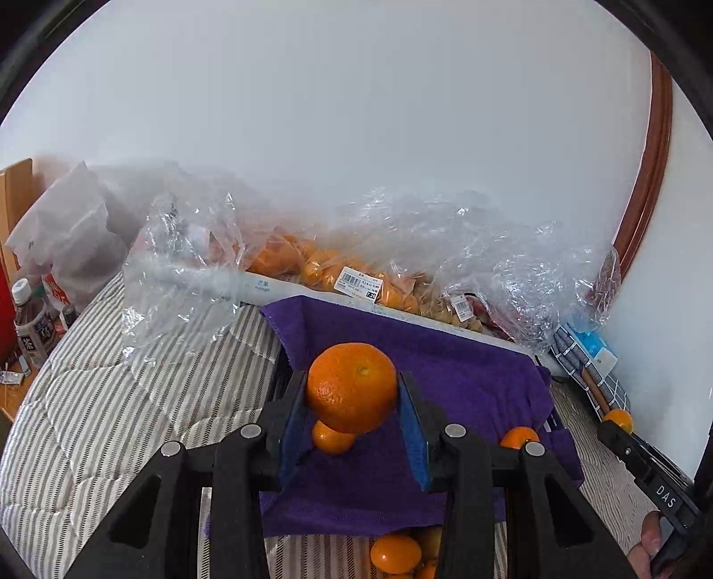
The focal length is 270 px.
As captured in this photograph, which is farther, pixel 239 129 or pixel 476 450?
pixel 239 129

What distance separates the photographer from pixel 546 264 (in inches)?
13.21

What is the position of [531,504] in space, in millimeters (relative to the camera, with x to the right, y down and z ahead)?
(45, 49, 44)

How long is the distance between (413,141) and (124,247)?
0.502 m

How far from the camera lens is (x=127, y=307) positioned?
184 mm

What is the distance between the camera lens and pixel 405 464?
195 millimetres

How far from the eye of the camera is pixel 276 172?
355mm

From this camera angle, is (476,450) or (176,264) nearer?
(476,450)

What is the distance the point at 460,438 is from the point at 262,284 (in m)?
0.259

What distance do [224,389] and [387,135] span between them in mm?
383

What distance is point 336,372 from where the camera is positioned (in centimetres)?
10.7

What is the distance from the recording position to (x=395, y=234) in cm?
39.0

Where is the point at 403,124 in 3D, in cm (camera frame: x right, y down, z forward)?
(7.6, -26.9, 33.0)

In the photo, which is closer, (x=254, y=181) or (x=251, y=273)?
(x=251, y=273)

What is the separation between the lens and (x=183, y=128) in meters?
0.297

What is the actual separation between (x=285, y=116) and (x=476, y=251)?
1.157ft

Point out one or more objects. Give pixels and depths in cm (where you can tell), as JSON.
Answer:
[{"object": "purple towel", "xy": [468, 383], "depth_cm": 29.1}, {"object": "striped bed", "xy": [112, 401]}]

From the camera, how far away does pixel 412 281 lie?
0.386m
